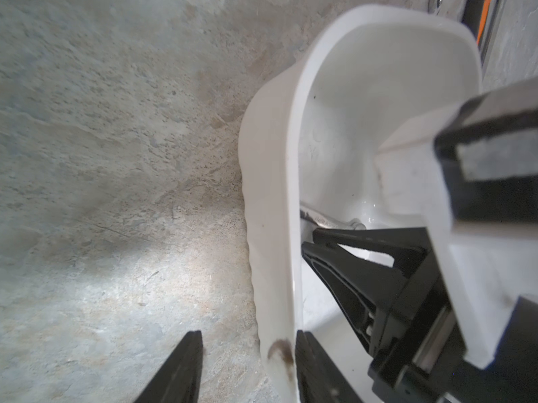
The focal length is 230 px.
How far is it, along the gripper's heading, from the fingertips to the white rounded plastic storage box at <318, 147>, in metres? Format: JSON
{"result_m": 0.099}

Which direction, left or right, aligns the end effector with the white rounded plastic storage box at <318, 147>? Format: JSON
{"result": "right"}

